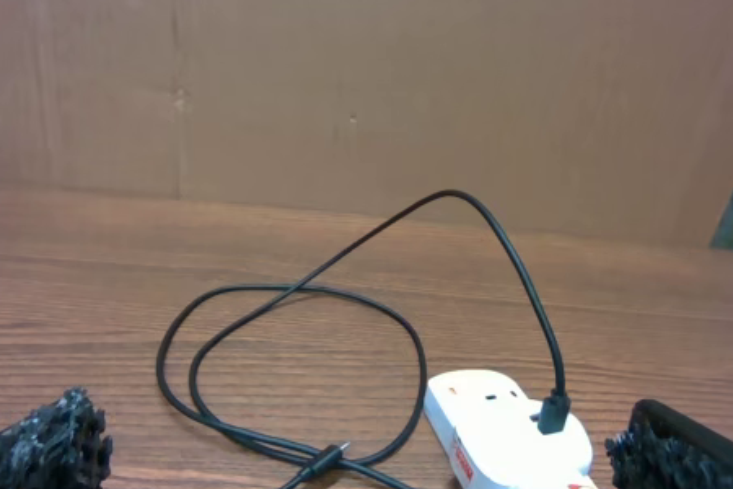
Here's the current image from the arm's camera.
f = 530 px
Estimate the left/right move needed to align the gripper with the black plug at (559, 403).
1: left 94 millimetres
2: right 94 millimetres
2
How far ahead of the fingertips is the black plug at (559, 403), measured along the gripper's pointing direction?
1: 75 millimetres
2: 41 millimetres
3: 242 millimetres
4: 135 millimetres
4
